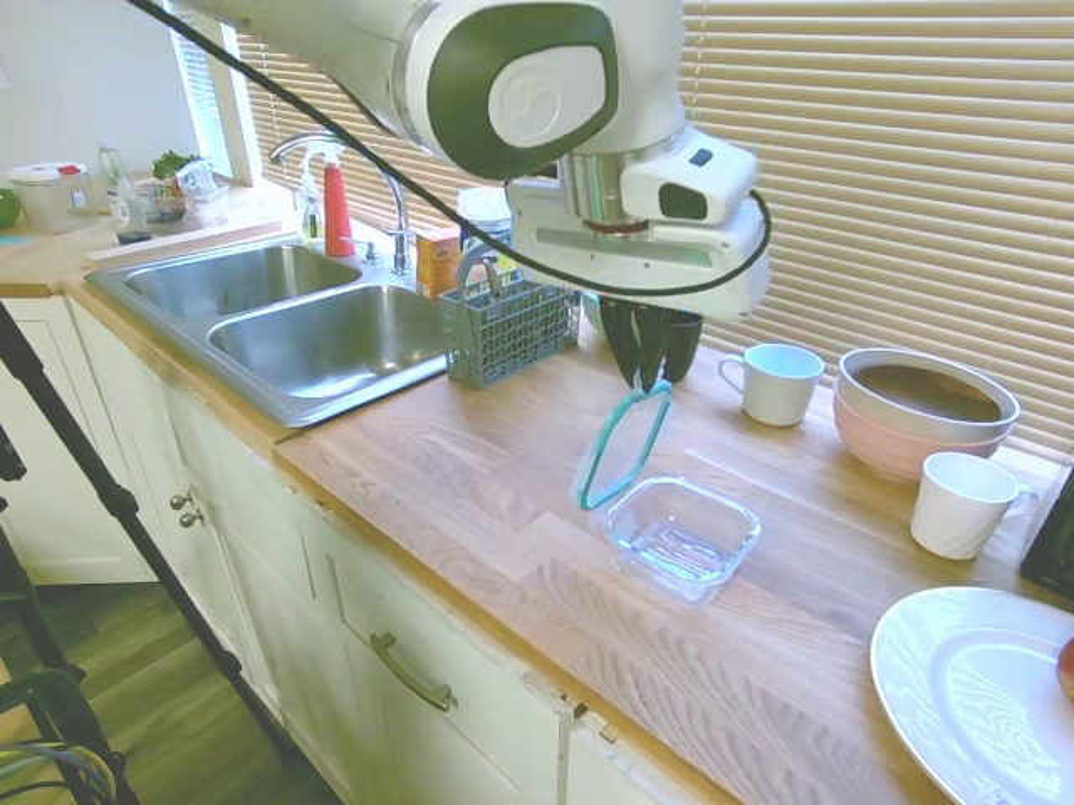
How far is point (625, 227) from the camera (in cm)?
44.2
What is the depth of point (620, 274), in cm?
48.4
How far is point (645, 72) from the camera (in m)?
0.369
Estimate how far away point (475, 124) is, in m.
0.327
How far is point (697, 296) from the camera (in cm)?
45.8
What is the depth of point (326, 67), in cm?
39.7
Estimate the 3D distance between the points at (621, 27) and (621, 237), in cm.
14.3
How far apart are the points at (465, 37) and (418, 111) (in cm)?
4.6
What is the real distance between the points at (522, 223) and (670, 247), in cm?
12.1
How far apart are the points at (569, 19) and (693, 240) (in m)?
0.165
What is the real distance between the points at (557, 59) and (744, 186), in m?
0.143
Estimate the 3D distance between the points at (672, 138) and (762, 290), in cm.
11.9
